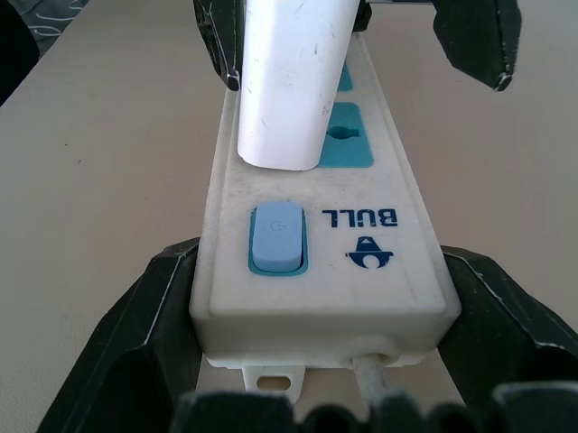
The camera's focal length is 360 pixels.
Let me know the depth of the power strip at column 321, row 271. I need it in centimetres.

Approximately 8cm.

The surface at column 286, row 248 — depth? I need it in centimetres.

Approximately 8cm.

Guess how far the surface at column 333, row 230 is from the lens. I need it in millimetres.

Approximately 84mm.

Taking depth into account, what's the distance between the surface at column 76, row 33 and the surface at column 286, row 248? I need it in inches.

Approximately 9in.

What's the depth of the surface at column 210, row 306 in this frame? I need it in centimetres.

Approximately 7cm.

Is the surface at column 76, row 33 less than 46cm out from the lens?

Yep.

